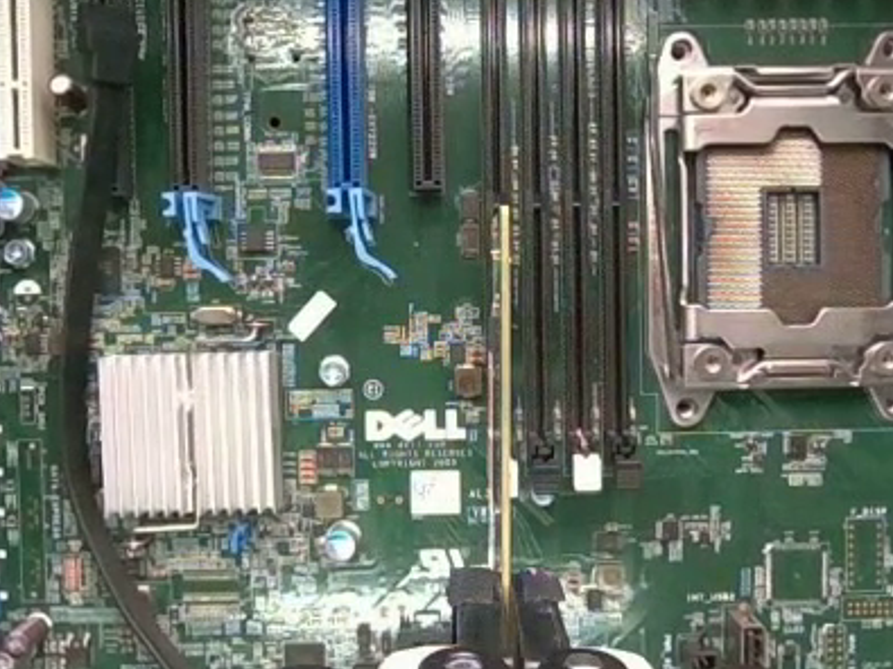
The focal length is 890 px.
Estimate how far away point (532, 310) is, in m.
0.233
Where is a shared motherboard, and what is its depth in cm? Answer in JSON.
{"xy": [616, 172], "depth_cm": 23.4}
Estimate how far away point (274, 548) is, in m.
0.237
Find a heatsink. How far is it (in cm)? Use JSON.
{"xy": [188, 416], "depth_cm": 22.9}
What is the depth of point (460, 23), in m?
0.233
